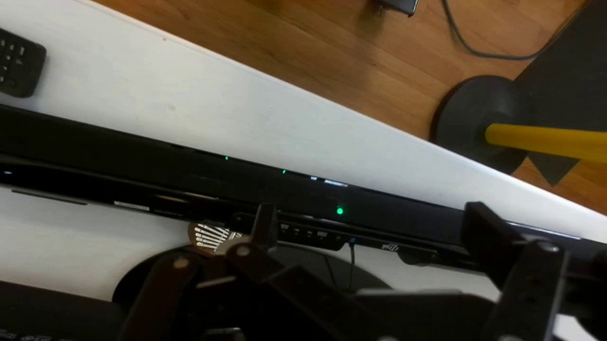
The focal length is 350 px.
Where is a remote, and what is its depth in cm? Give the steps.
Location: (22, 52)
Edge pixels: (23, 38), (23, 97)
Span in pixels = 97 - 38 = 59 px
True span ≈ 5.5 cm
Distance = focal length × true span / span in pixels = 350 × 5.5 / 59 = 32.6 cm
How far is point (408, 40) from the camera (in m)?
1.025
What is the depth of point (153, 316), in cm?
8.6
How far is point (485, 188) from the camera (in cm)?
46.4
